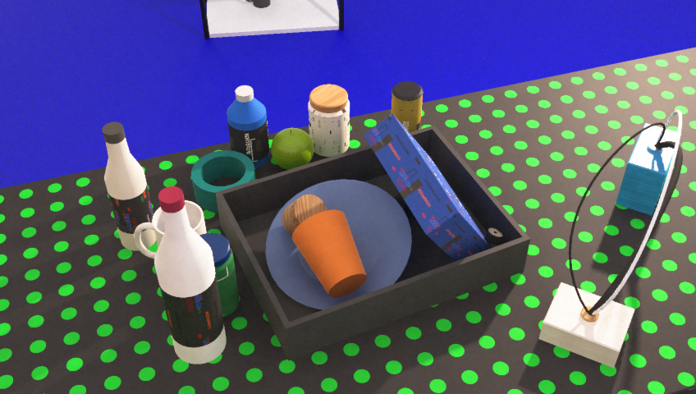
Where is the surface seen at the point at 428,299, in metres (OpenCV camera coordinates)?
(0.120, 0.153, 1.306)

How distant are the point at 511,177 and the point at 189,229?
2.139ft

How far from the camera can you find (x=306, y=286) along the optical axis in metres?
1.34

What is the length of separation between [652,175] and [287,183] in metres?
0.59

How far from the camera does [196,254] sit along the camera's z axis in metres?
1.12

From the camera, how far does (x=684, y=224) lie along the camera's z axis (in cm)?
144.6

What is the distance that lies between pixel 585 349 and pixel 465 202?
340 mm

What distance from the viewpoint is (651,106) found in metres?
1.67

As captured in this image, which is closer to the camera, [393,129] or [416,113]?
[393,129]

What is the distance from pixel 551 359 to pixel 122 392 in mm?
609

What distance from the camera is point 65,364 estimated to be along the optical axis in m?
1.25

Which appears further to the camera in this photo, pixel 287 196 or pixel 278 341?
pixel 287 196

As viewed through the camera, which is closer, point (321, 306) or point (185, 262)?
point (185, 262)

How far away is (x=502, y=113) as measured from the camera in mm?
1658

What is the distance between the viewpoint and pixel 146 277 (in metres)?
1.37

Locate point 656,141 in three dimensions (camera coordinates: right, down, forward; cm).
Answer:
(51.1, -9.2, 144.4)

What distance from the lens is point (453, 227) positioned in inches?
49.33
